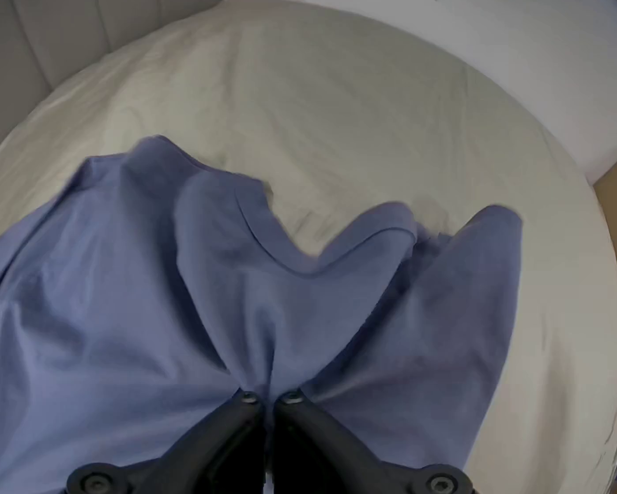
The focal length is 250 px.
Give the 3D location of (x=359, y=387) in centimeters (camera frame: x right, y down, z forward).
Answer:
(3.1, 7.8, 12.5)

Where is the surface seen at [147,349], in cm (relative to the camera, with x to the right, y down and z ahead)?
(-8.6, 5.5, 10.8)

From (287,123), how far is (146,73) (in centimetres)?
21.0

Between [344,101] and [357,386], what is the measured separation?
0.812 ft

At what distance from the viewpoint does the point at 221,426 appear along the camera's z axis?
6.2 centimetres

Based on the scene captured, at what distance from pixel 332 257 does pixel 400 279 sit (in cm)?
4.9

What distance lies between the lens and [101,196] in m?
0.13

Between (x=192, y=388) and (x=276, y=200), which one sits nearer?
(x=192, y=388)

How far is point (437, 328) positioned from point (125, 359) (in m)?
0.19

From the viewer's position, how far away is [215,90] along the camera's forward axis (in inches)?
8.11

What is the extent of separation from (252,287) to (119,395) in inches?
4.20

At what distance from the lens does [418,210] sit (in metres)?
0.18

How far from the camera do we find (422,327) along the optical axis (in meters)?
0.14

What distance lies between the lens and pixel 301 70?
0.25 m

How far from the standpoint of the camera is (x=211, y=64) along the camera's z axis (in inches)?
9.22

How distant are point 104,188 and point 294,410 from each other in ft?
0.60

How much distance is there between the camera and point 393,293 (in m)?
0.15

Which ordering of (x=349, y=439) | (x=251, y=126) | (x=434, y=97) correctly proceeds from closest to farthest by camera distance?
(x=349, y=439), (x=251, y=126), (x=434, y=97)

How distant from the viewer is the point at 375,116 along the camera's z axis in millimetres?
227

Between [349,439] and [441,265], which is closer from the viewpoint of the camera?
[349,439]

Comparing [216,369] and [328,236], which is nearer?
[216,369]

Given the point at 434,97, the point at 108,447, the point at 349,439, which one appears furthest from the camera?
the point at 434,97

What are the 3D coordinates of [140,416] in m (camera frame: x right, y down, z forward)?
(-0.094, 0.098, 0.098)
